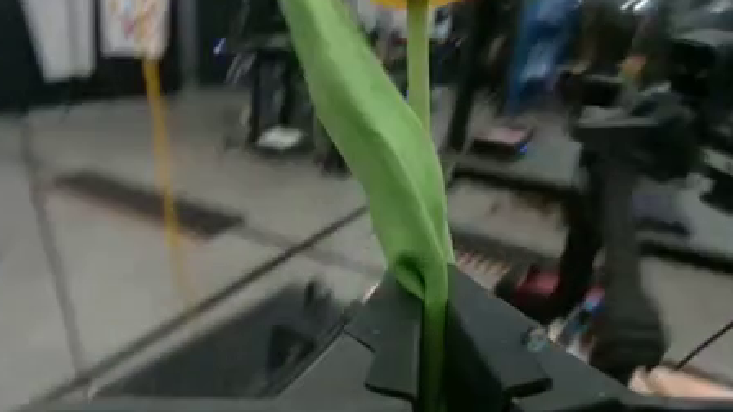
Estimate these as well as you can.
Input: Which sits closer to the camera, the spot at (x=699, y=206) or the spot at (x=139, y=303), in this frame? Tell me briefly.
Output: The spot at (x=699, y=206) sits closer.
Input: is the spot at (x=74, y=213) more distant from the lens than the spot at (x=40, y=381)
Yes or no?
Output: Yes.
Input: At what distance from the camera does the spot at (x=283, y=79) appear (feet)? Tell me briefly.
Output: Its depth is about 16.8 feet.
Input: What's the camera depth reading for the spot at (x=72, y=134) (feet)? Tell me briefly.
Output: 16.3 feet.
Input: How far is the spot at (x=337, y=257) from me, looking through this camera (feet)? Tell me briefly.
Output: Somewhere near 10.2 feet.
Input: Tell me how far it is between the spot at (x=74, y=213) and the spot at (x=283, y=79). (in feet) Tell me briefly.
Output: roughly 8.0 feet
